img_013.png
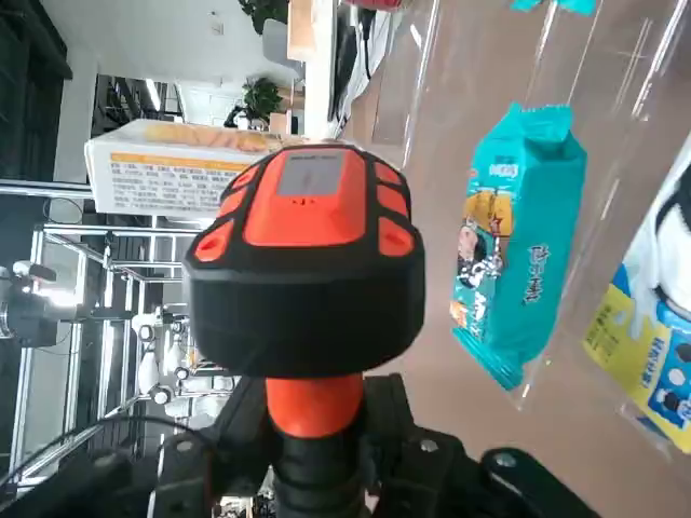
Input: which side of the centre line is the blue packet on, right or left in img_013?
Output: right
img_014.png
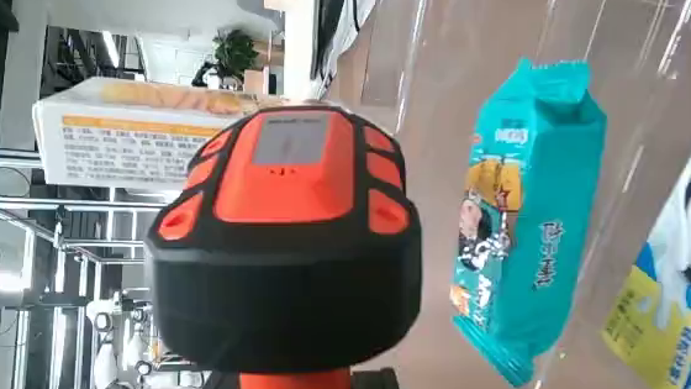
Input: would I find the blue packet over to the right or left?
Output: right
